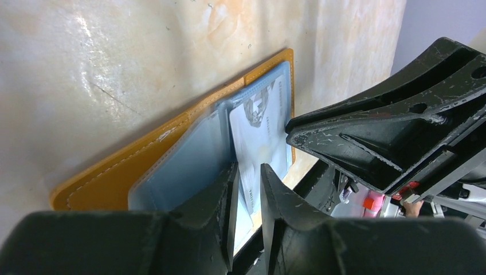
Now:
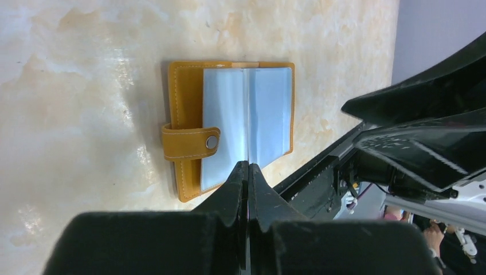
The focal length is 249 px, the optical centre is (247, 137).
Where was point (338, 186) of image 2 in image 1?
[339, 182]
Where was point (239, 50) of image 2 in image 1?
[242, 38]
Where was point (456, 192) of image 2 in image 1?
[468, 192]
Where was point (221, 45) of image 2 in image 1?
[214, 32]
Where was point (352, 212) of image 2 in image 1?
[346, 200]
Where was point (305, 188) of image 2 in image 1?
[309, 192]
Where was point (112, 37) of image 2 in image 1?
out of view
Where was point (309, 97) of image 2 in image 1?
[322, 89]
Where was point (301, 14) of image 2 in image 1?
out of view
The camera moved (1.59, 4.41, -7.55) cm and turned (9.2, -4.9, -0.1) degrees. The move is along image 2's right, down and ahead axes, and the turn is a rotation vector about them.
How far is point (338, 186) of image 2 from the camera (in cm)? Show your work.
Same point in image 1: (339, 182)
Lens distortion: small
With the camera's turn undone = (339, 182) rotated by (-9.2, 4.9, 0.1) degrees = (369, 228)
Parallax in y = 228 - 186 = 42 px
Pixels from centre = 228 - 137 = 91 px
Depth = (focal length × move down - pixels from centre × move ahead) / parallax = (249 × 4.41 - 91 × (-7.55)) / 42 = (1098.09 - (-687.05)) / 42 = 1785.14 / 42 = 42.5 cm
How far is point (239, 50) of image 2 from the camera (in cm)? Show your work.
Same point in image 1: (242, 38)
Lens distortion: small
With the camera's turn undone = (242, 38) rotated by (-9.2, 4.9, 0.1) degrees = (263, 82)
Parallax in y = 82 - 50 = 32 px
Pixels from centre = 82 - 137 = -55 px
Depth = (focal length × move down - pixels from centre × move ahead) / parallax = (249 × 4.41 - (-55) × (-7.55)) / 32 = (1098.09 - 415.25) / 32 = 682.84 / 32 = 21.3 cm
